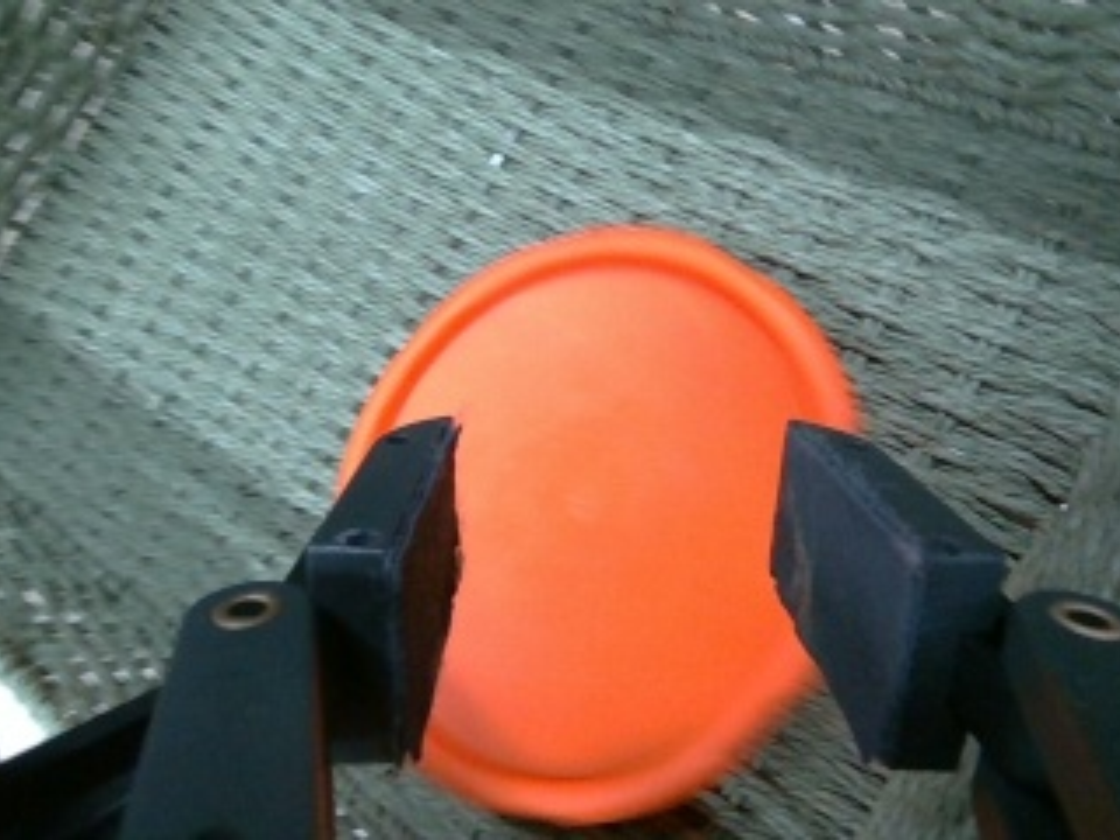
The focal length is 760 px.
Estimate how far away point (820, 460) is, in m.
0.090
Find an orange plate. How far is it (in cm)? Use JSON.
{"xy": [621, 362], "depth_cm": 20.5}
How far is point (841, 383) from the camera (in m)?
0.181
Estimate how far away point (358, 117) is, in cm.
27.6
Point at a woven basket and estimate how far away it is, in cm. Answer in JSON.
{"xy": [152, 211], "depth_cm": 29.9}
